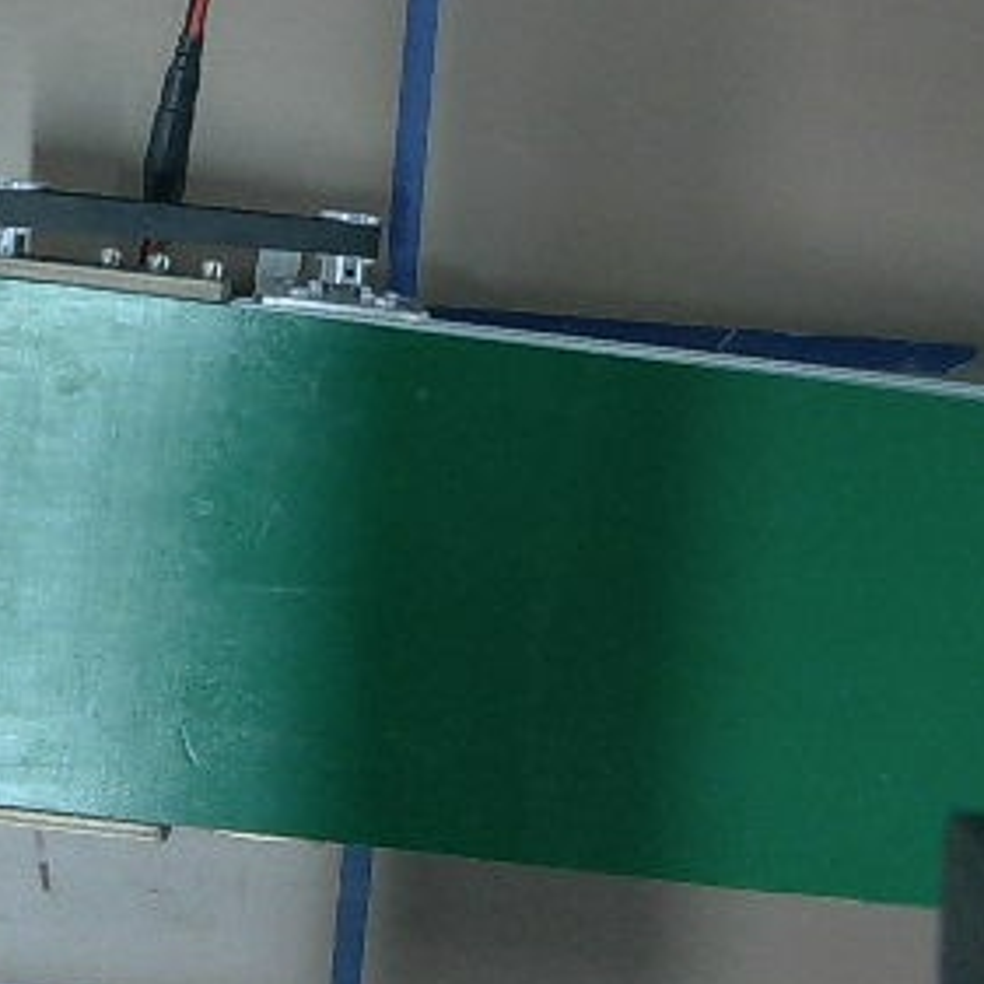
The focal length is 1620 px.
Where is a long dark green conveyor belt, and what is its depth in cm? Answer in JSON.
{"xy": [285, 576], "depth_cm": 45.3}
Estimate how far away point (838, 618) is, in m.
0.454
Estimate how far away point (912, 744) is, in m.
0.457
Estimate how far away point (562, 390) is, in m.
0.450
